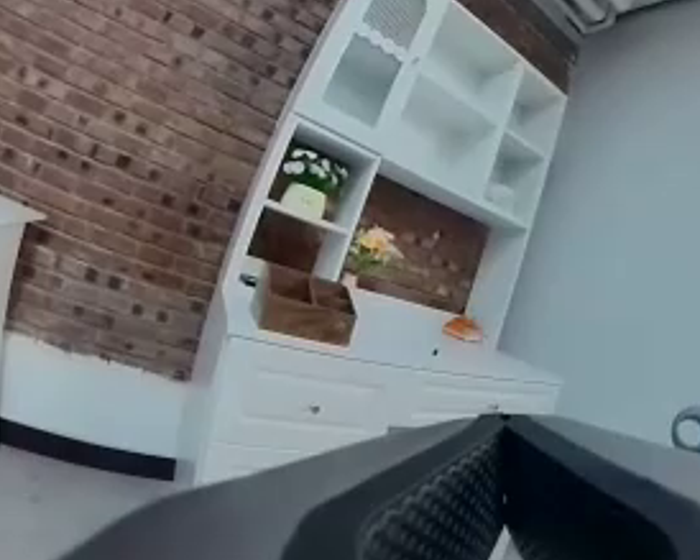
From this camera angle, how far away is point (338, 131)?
110.4 centimetres

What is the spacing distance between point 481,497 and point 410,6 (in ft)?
4.559

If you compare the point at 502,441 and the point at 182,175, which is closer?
the point at 502,441

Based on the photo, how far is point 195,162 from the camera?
129.4 centimetres

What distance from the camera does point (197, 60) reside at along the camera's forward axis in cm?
122.3

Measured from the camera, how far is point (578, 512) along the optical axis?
0.207 feet

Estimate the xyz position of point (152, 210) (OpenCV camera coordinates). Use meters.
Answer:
(-0.647, -0.204, 1.280)

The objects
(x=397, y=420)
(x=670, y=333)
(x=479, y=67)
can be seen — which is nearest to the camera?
(x=397, y=420)

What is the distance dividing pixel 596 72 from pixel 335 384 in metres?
2.033

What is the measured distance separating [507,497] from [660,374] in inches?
57.25

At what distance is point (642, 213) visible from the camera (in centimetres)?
124.4

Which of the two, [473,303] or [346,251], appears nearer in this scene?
[346,251]

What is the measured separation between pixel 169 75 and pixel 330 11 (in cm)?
62.5

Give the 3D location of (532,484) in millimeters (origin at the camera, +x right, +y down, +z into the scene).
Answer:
(40, 51, 82)

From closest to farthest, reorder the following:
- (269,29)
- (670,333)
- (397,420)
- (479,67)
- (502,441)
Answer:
(502,441) → (397,420) → (670,333) → (269,29) → (479,67)

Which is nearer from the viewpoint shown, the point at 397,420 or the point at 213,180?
the point at 397,420

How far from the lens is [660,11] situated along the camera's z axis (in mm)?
1273

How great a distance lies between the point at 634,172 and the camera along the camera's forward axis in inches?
51.46

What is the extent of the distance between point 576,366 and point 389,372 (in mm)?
976

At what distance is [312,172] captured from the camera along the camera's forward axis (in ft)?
3.797

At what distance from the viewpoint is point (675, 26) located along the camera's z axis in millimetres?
1185

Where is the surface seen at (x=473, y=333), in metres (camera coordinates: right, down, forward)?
(0.481, 0.225, 1.501)

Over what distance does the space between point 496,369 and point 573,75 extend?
5.900 feet
